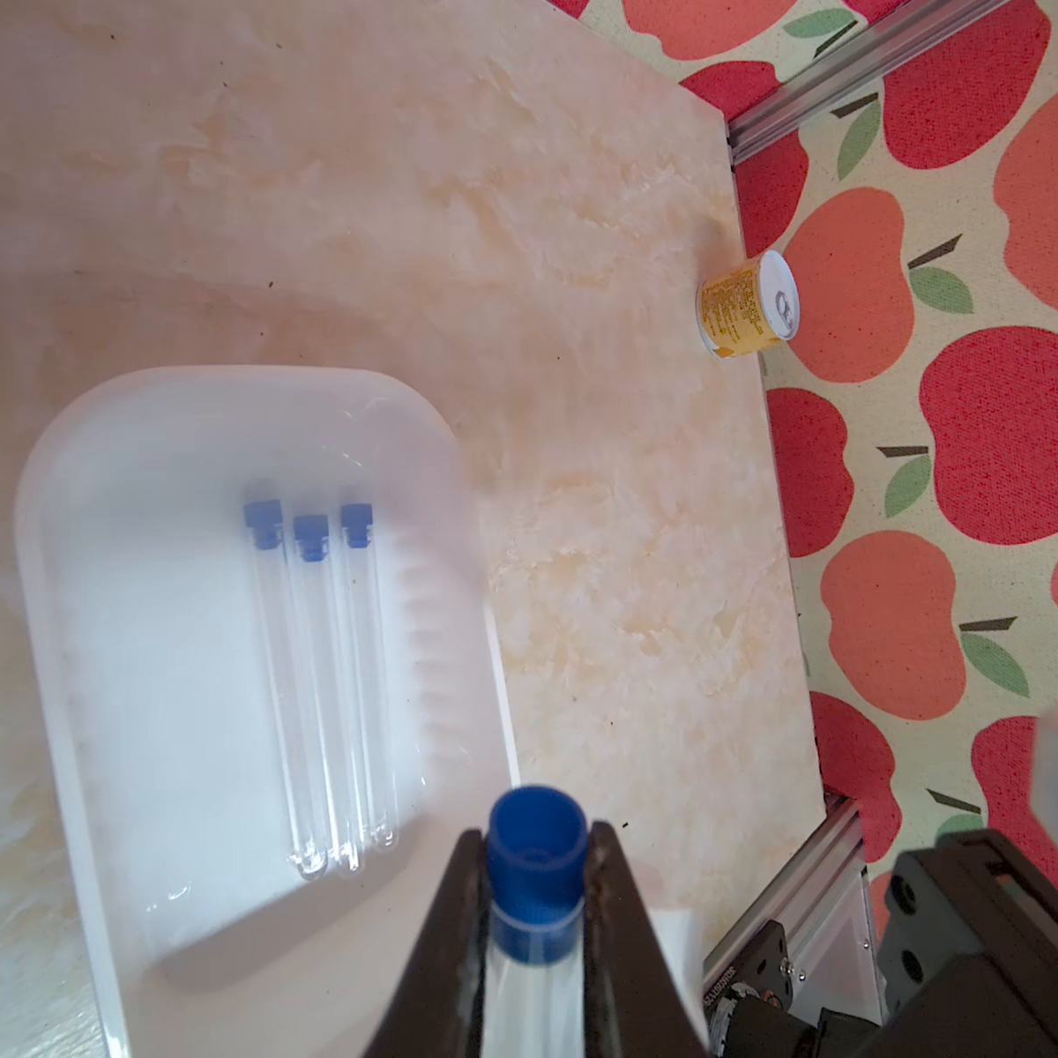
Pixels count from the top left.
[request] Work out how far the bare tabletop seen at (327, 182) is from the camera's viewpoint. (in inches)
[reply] ~12.4in
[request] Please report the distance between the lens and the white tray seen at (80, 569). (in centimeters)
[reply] ~22.7cm
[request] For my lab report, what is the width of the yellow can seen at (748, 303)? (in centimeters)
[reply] ~9.5cm
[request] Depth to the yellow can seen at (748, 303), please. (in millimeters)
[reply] ~518mm
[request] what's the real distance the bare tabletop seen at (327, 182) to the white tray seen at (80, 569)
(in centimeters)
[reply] ~21.6cm
